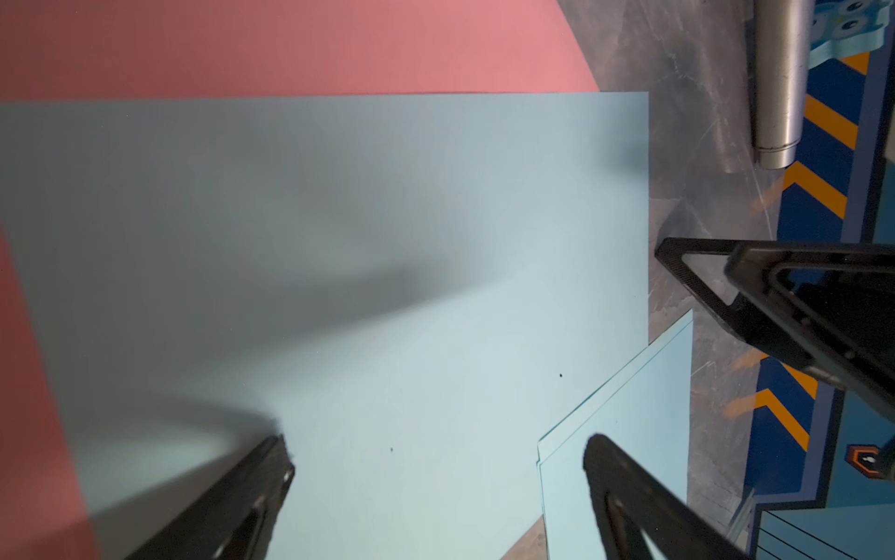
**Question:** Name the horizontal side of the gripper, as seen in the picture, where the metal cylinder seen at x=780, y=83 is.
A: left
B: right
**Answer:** B

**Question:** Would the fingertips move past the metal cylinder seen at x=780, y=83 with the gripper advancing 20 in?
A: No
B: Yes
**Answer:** B

